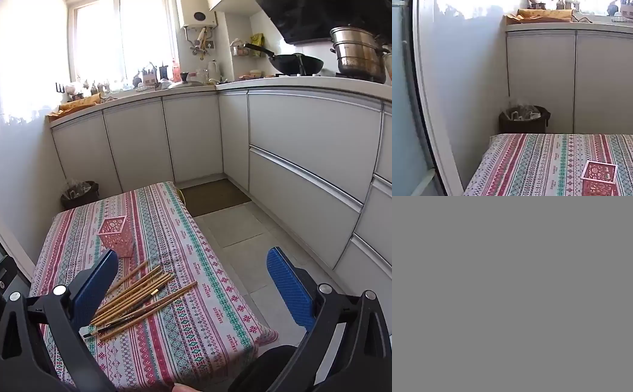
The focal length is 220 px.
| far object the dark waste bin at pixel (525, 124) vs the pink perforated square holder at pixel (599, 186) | The dark waste bin |
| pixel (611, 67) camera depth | 1.139 metres |
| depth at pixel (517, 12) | 1.444 metres |
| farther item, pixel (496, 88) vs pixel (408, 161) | Pixel (496, 88) |
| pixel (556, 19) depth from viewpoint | 1.161 metres |
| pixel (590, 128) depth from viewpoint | 1.276 metres |
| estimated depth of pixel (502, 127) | 1.173 metres |
